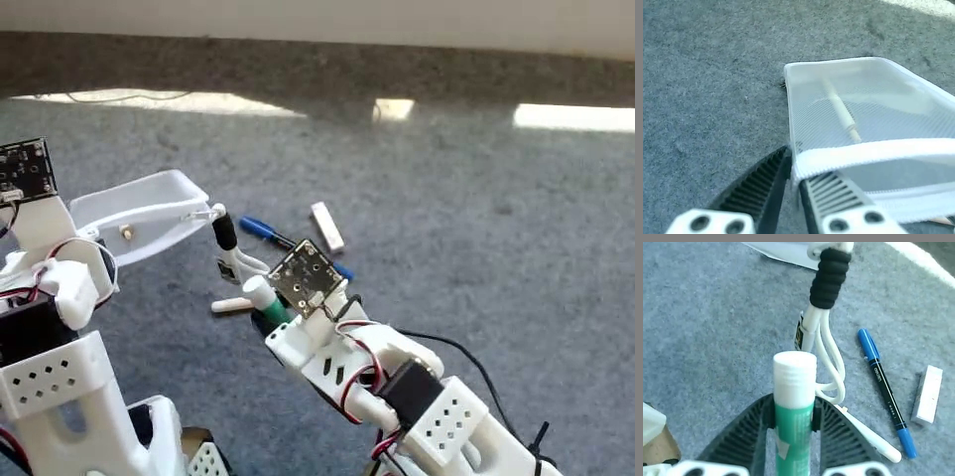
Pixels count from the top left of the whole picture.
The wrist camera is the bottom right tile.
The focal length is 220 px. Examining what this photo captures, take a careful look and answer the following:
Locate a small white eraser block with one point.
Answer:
(927, 394)

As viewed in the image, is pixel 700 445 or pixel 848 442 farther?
pixel 700 445

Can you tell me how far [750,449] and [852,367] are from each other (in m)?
0.174

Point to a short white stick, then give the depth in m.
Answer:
(873, 437), 0.200 m

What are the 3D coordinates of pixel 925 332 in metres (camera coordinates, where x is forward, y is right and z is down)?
(0.263, 0.144, -0.032)

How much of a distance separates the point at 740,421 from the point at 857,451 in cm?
5.2

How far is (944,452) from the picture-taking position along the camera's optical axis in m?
0.203

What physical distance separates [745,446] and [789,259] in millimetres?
292

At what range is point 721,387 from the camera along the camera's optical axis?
9.10 inches

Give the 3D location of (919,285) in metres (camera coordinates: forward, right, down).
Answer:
(0.296, 0.154, -0.098)

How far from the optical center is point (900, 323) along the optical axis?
268 mm

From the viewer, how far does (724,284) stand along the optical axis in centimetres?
29.7

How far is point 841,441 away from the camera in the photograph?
0.091 m

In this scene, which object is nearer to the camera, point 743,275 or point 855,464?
point 855,464

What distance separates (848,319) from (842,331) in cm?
2.0

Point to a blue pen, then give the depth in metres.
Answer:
(884, 393), 0.222 metres

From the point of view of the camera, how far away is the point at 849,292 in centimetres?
29.0

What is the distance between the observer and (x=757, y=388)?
0.231 meters

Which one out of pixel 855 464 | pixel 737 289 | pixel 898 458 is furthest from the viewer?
pixel 737 289

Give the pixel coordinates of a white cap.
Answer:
[795, 381]

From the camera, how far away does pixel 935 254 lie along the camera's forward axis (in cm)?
32.4
